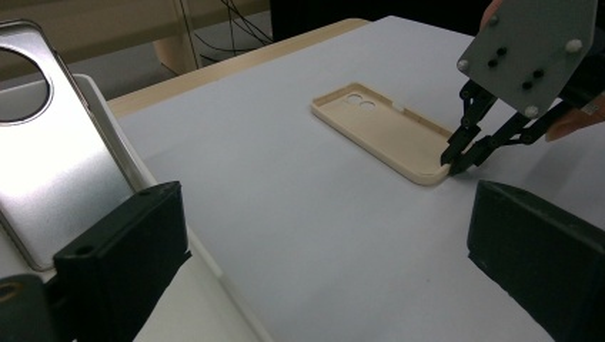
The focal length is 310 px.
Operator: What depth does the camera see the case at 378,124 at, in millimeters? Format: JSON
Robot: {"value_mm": 344}
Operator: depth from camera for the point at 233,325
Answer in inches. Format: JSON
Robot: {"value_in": 7.4}
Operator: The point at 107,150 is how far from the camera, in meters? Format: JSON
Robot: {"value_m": 0.237}
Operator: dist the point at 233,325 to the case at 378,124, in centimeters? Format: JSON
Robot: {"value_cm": 24.9}
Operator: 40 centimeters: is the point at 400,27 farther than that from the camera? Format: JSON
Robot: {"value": true}
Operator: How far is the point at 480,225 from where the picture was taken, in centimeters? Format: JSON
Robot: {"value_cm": 8.4}
